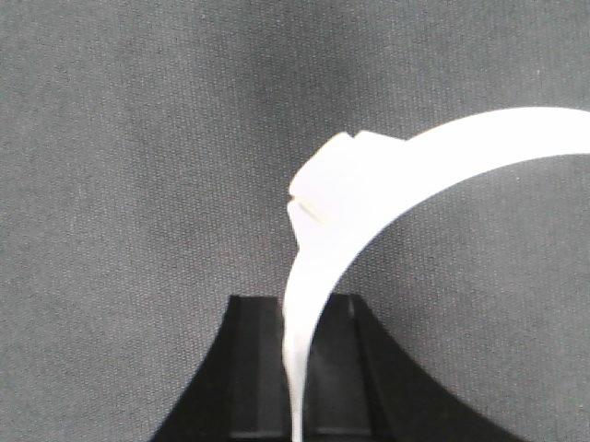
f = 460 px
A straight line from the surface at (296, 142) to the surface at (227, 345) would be 16 centimetres long.
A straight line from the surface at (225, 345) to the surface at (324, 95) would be 17 centimetres long.
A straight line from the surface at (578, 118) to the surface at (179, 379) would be 23 centimetres long.
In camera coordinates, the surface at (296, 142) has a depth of 24 centimetres.
